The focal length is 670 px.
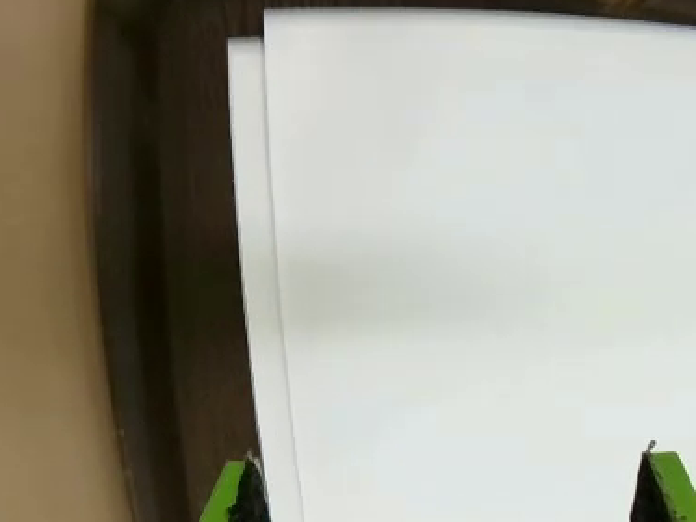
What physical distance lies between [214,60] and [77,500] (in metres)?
0.175

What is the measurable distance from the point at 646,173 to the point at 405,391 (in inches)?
4.90

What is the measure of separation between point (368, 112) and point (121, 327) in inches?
4.20

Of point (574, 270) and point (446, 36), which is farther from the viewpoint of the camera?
point (574, 270)

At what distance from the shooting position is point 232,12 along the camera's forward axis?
19.9 cm

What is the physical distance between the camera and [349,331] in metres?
0.236

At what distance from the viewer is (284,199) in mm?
220

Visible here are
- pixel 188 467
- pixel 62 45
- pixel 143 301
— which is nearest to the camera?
pixel 62 45

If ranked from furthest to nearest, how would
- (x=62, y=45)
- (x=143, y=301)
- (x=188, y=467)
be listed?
1. (x=188, y=467)
2. (x=143, y=301)
3. (x=62, y=45)

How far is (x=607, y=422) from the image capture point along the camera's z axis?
267 mm

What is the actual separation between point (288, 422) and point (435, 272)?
7.7cm

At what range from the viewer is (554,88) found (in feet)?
0.731

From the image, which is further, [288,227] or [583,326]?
[583,326]

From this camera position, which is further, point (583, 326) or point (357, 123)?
point (583, 326)

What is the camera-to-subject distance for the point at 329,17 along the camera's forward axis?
0.669 ft

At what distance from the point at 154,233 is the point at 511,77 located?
0.131 m

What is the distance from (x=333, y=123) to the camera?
21.5 centimetres

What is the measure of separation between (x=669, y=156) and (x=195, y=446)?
212 millimetres

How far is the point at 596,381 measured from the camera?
0.260 m

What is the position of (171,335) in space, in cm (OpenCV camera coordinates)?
(-6.2, 2.5, 22.7)

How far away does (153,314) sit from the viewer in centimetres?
22.2

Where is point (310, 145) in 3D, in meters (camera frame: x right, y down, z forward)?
(-0.012, -0.037, 0.216)

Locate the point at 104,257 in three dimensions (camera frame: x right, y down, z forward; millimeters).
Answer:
(-75, -1, 198)
